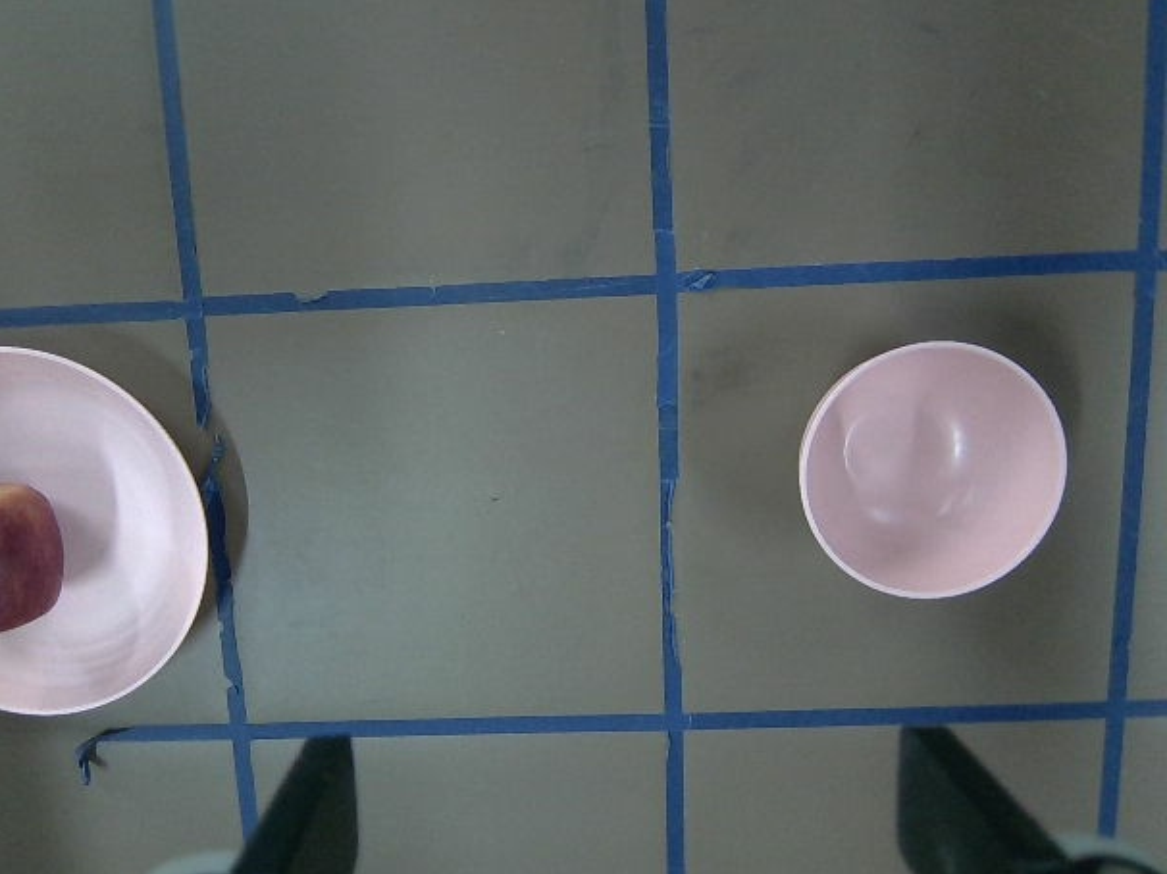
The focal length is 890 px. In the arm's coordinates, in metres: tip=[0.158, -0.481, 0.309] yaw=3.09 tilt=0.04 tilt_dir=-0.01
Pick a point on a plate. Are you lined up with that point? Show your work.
Plate: at (99, 620)
Where the gripper would land: (605, 479)
Offset right in the picture ≈ -0.274 m
Offset up in the picture ≈ -0.072 m
Picture right, in the arm's axes = (cos(yaw), sin(yaw)) = (cos(3.09), sin(3.09)) = (-0.999, 0.052)
Picture up, in the arm's axes = (-sin(yaw), cos(yaw)) = (-0.052, -0.999)
Move = offset right × picture right + offset up × picture up = -0.274 × (-0.999, 0.052) + (-0.072) × (-0.052, -0.999) = (0.277, 0.058) m
Goal = tip + move = (0.158, -0.481) + (0.277, 0.058) = (0.435, -0.423) m
Length of the move = √(0.277² + 0.058²) = 0.283 m
Lined up (within 0.02 m)? 0.283 ≥ 0.02, so no
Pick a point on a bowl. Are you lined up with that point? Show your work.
Bowl: at (933, 470)
Where the gripper would land: (605, 479)
Offset right in the picture ≈ 0.163 m
Offset up in the picture ≈ 0.003 m
Picture right, in the arm's axes = (cos(yaw), sin(yaw)) = (cos(3.09), sin(3.09)) = (-0.999, 0.052)
Picture up, in the arm's axes = (-sin(yaw), cos(yaw)) = (-0.052, -0.999)
Move = offset right × picture right + offset up × picture up = 0.163 × (-0.999, 0.052) + 0.003 × (-0.052, -0.999) = (-0.163, 0.005) m
Goal = tip + move = (0.158, -0.481) + (-0.163, 0.005) = (-0.005, -0.476) m
Length of the move = √((-0.163)² + 0.005²) = 0.163 m
Lined up (within 0.02 m)? 0.163 ≥ 0.02, so no
